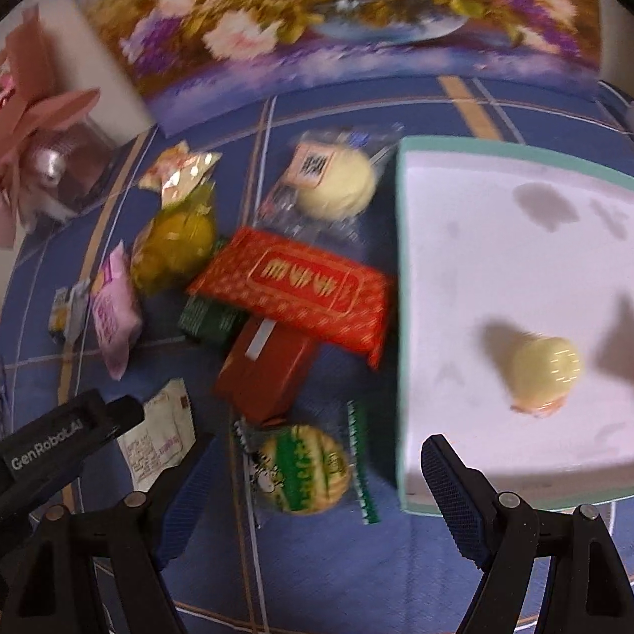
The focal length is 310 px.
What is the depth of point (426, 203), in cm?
18.5
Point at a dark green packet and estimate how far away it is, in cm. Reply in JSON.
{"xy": [209, 320], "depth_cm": 18.1}
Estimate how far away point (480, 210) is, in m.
0.175
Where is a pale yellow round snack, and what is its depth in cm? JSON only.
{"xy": [546, 370], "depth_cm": 11.8}
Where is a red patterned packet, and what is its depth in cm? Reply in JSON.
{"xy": [293, 290], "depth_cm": 16.4}
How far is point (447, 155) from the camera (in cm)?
17.6
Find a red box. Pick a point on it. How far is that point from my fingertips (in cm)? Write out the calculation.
Where the fingertips would meet: at (320, 438), depth: about 12.9 cm
Red box: at (263, 370), depth: about 16.6 cm
Forward = object depth - fingertip depth = 16.6 - 12.9 = 3.7 cm
Right of the fingertips: about -3.1 cm
Down from the fingertips: about -2.7 cm
Total distance = sqrt(forward^2 + right^2 + down^2) = sqrt(3.7^2 + (-3.1)^2 + (-2.7)^2) = 5.5 cm
